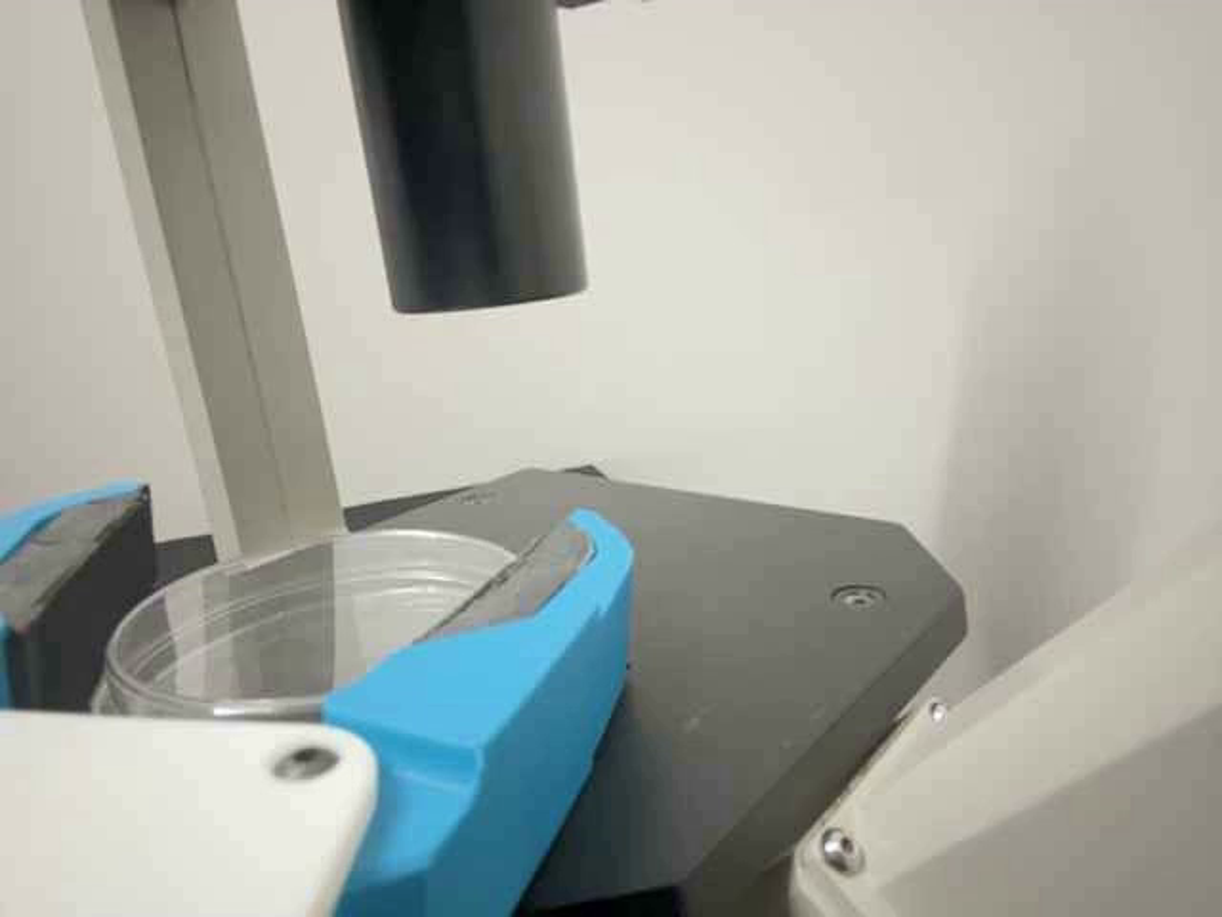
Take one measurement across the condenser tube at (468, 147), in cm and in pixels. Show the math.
Real span ~ 4.2 cm
Edges: (367, 159), (568, 136)
Apparent span = sqrt((568 - 367)**2 + (159 - 136)**2) = 202 px
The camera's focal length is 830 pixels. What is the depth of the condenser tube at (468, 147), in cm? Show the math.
Depth = focal length * real span / apparent span = 830 * 4.2 / 202 = 17.3 cm
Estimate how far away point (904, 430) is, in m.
0.646
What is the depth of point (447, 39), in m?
0.159
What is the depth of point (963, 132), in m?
0.572
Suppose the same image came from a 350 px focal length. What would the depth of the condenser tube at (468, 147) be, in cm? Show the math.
Depth = focal length * real span / apparent span = 350 * 4.2 / 202 = 7.3 cm
